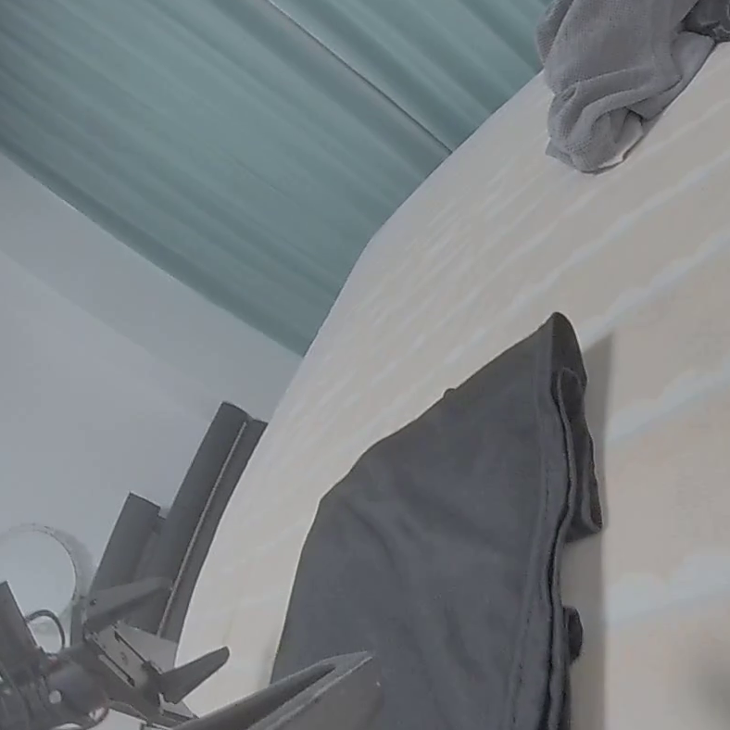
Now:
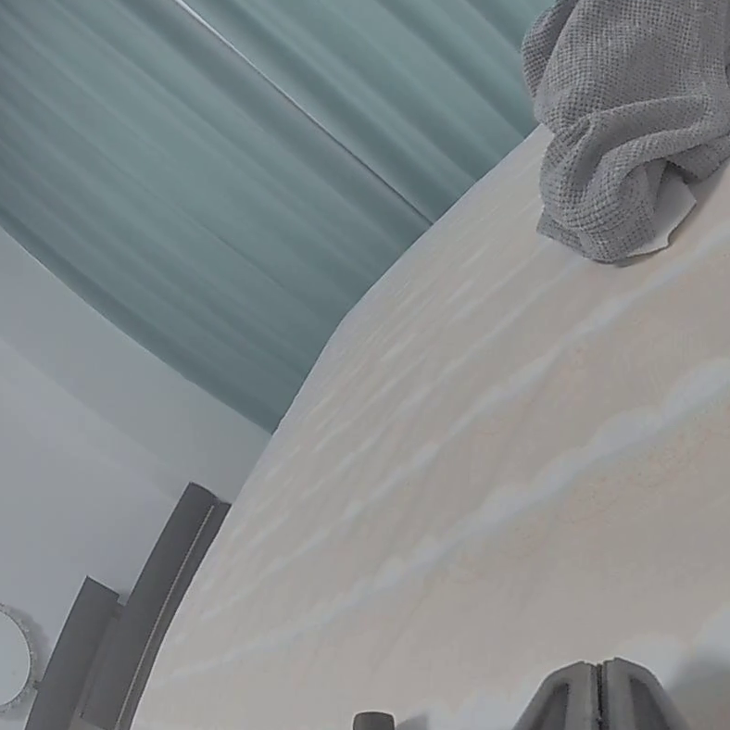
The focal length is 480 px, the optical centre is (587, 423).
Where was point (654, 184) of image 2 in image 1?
[617, 123]
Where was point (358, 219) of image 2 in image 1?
[382, 148]
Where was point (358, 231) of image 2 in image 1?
[380, 160]
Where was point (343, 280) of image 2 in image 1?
[367, 205]
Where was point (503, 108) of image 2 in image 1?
[516, 46]
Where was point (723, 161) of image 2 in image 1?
[662, 109]
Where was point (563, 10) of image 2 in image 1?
[562, 8]
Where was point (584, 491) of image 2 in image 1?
[565, 278]
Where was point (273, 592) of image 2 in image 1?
[352, 414]
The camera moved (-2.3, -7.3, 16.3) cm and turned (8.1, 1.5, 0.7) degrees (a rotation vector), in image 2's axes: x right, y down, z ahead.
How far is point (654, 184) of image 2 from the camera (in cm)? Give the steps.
Match in image 1: (617, 123)
Lens distortion: too large to triangulate
Estimated depth ≈ 21.1 cm
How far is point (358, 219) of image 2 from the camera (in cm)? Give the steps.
Match in image 1: (382, 148)
Lens distortion: too large to triangulate
Estimated depth ≈ 147.9 cm
